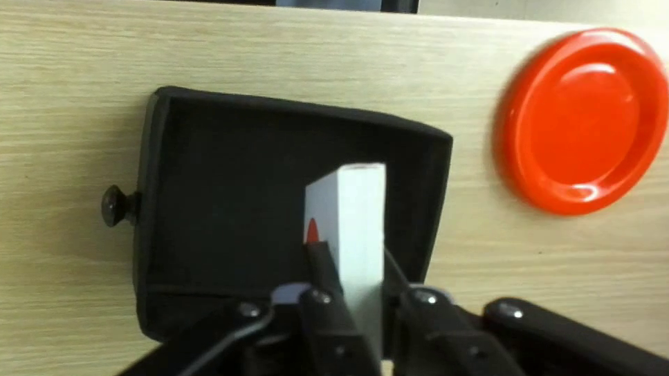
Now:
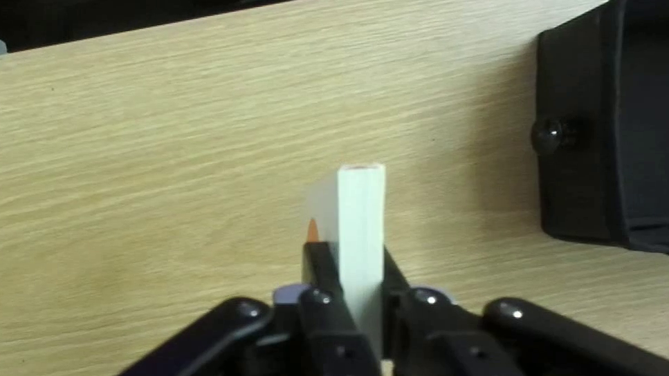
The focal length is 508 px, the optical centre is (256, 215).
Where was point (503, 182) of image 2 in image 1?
[101, 231]
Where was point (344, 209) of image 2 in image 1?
moved
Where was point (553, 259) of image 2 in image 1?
hidden
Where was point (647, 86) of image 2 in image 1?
[257, 165]
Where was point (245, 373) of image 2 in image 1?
on the gripper
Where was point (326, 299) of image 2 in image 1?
on the gripper
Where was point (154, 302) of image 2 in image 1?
out of view
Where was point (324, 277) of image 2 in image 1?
on the gripper
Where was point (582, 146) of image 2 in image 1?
[140, 226]
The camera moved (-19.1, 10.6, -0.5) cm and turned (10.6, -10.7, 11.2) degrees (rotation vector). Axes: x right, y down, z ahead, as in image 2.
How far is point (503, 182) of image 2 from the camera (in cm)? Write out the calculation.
In image 1: (101, 231)
Lens distortion: small
With the camera's turn undone = (101, 231) rotated by (-10.6, 10.7, -11.2) degrees = (212, 345)
Disparity in x = 212 − 503 = -291 px
Pixels from centre = 212 − 256 = -44 px
Depth = (focal length × move right − pixels from centre × move ahead) / disparity = (508 × (-19.1) − (-44) × (-0.5)) / (-291) = (-9702.8 − 22) / (-291) = -9724.8 / (-291) = 33.4 cm
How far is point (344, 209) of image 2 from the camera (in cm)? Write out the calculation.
In image 1: it moved, so can't triangulate
Estimated depth ≈ 14.7 cm
